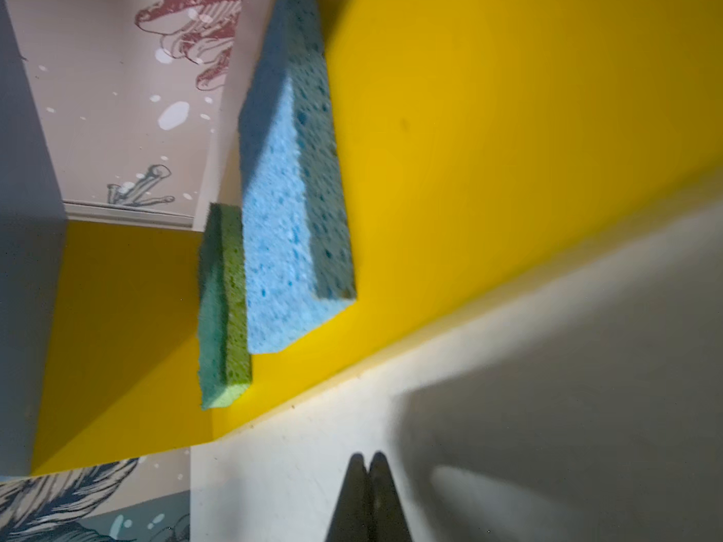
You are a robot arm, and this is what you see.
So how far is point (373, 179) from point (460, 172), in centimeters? Looks like 3.2 centimeters.
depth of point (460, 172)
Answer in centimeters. I'd say 6.8 centimeters.
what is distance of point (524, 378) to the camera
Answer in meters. It's 0.068 meters away.
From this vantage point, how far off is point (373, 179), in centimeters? About 9.6 centimeters from the camera.
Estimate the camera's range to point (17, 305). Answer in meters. Point (17, 305) sits about 0.219 meters away.
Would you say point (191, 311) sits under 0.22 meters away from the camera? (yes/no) no
